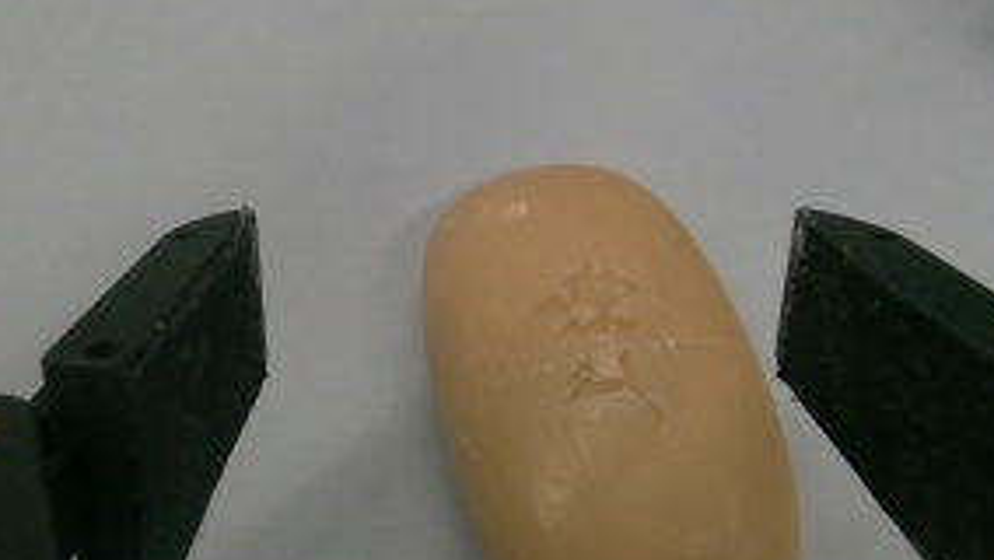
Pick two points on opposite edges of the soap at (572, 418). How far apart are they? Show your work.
Real span ≈ 5.6 cm
Edge pixels: (450, 452), (758, 368)
Span in the image = √((758 - 450)² + (452 - 368)²) = 319 px
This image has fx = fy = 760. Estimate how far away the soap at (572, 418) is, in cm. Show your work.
Depth = focal length × real span / span in the image = 760 × 5.6 / 319 = 13.3 cm
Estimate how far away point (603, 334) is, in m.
0.134
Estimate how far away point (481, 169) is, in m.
0.183
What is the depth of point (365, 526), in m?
0.138
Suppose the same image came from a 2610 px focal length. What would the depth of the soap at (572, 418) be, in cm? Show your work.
Depth = focal length × real span / span in the image = 2610 × 5.6 / 319 = 45.8 cm
